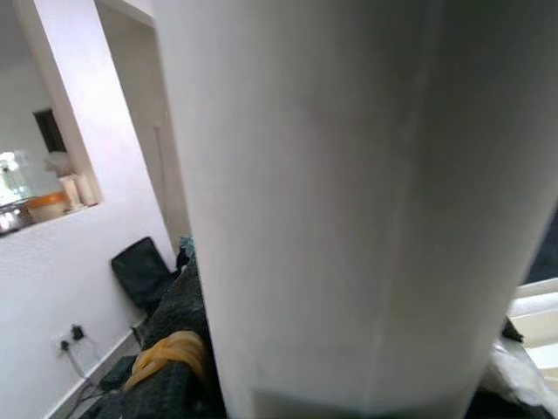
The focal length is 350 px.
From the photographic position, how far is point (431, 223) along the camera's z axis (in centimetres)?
4.4

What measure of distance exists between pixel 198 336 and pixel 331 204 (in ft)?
0.13

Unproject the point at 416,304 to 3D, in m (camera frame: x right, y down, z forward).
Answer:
(0.019, 0.014, 0.049)

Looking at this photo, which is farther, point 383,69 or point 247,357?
point 247,357

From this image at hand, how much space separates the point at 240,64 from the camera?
0.133 ft

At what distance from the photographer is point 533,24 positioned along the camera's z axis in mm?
38

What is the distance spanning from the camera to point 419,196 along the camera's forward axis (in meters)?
0.04

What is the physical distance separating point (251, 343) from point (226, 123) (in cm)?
3.5

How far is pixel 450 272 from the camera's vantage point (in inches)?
1.86

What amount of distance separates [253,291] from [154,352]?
0.085 ft

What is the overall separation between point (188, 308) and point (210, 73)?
0.05 meters

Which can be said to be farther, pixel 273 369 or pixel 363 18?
pixel 273 369

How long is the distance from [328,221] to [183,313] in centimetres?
4.1

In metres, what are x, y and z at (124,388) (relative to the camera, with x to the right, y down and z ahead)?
(-0.027, 0.031, 0.061)

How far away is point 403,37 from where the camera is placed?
0.123 feet

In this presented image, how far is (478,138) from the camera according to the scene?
4.1 cm

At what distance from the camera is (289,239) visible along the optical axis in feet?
0.15

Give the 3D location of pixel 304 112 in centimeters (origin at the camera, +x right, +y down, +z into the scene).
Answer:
(0.3, -1.1, 4.1)

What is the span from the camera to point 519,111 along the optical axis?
0.132 feet
